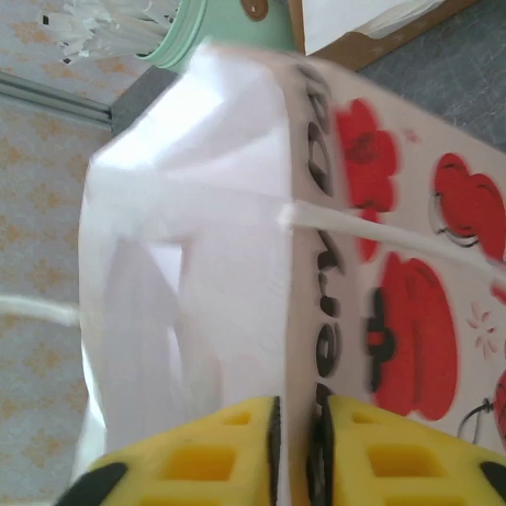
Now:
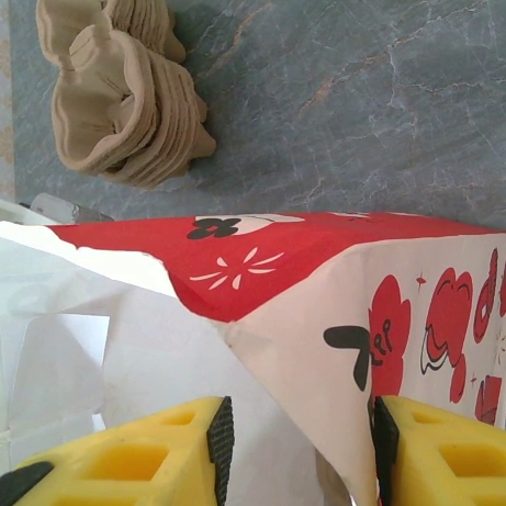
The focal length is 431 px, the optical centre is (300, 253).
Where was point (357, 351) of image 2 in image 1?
moved
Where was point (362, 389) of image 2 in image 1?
moved
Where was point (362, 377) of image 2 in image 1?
on the gripper
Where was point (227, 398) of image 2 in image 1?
on the gripper
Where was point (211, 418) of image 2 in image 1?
on the gripper
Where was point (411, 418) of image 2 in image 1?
on the gripper
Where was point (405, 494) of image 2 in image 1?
on the gripper
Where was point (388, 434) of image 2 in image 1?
on the gripper
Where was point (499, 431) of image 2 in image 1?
on the gripper
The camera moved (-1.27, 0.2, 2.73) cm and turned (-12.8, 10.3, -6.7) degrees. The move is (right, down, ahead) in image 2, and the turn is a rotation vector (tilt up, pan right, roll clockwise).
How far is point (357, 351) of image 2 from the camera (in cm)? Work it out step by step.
Match in image 1: it moved, so can't triangulate
Depth by eye ≈ 8.9 cm
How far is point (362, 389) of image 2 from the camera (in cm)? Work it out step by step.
Match in image 1: it moved, so can't triangulate
Depth by eye ≈ 8.9 cm
